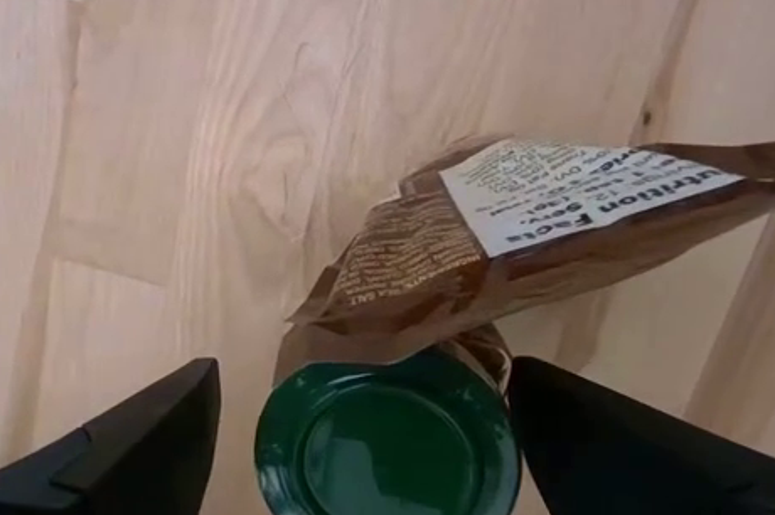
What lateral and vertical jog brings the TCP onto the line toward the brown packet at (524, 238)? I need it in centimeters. right by 2.3 centimetres / up by 3.5 centimetres
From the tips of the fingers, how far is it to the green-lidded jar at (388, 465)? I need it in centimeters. roughly 2.4 centimetres
